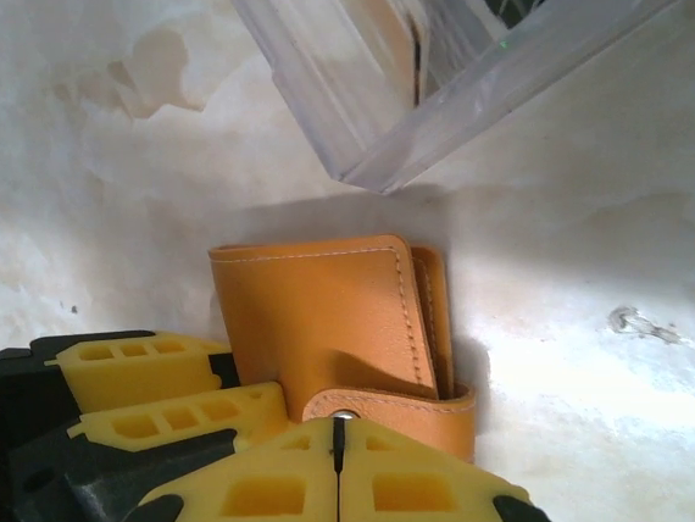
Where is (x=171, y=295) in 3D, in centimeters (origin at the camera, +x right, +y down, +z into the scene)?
(-7.1, 1.4, 19.0)

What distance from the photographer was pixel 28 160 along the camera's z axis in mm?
211

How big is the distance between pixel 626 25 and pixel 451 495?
9.5 centimetres

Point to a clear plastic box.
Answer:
(460, 99)

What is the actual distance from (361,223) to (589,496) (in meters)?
0.098

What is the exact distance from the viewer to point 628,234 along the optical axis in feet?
0.354

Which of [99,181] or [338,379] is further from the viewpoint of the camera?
[99,181]

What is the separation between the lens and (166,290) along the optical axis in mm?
191

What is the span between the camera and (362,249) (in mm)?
120

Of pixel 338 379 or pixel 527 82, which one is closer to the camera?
pixel 527 82

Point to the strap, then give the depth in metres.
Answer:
[399,411], 0.124 metres

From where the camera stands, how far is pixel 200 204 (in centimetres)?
16.8

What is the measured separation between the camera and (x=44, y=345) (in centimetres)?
15.0

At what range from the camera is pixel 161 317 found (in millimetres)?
198

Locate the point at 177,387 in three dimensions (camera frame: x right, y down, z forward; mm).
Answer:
(-58, 43, 160)

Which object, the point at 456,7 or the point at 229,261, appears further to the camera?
the point at 229,261

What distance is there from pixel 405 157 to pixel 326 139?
0.080 feet

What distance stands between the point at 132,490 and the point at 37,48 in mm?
175

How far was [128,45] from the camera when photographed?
6.39 inches
